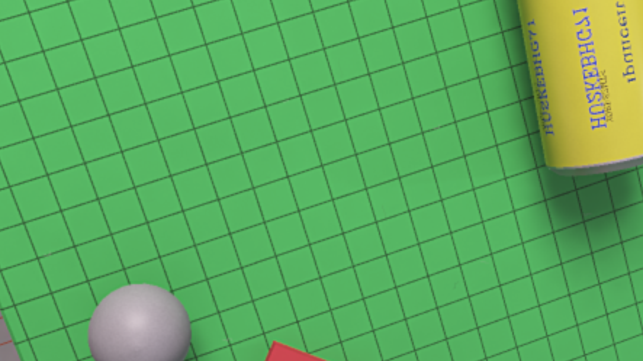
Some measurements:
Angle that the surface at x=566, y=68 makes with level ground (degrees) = 51°
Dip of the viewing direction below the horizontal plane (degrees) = 80°
